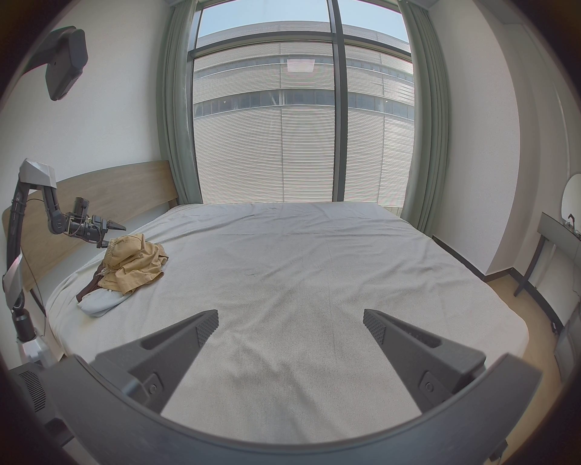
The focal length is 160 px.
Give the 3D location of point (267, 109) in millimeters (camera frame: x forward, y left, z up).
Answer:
(1208, 196, 1130)

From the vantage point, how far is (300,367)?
0.240 metres

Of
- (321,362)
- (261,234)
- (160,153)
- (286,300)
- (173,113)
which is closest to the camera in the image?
(321,362)

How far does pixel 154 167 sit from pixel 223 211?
801 millimetres

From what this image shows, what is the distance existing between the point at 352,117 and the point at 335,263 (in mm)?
1320

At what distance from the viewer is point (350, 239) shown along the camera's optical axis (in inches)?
27.95

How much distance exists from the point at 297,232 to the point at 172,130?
1.484 m

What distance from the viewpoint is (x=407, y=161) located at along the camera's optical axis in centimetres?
122.0

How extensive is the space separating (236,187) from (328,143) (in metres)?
0.991

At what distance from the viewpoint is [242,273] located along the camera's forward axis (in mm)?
512

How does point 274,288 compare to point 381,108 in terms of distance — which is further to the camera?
point 381,108

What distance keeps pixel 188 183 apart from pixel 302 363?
1.632 m

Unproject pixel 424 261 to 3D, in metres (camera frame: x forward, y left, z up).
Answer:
(0.510, -0.550, -0.120)

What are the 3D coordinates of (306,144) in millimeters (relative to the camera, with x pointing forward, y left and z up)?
(1340, -159, 815)

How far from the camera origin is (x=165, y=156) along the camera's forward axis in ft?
3.920

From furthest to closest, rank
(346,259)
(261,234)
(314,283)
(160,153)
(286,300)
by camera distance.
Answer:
(160,153)
(261,234)
(346,259)
(314,283)
(286,300)

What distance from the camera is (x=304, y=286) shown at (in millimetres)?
447

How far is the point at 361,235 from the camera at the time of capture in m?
0.751

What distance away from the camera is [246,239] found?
2.413ft

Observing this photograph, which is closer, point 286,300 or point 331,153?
point 286,300

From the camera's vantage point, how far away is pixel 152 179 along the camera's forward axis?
3.436 feet

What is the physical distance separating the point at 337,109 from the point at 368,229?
112.0 centimetres
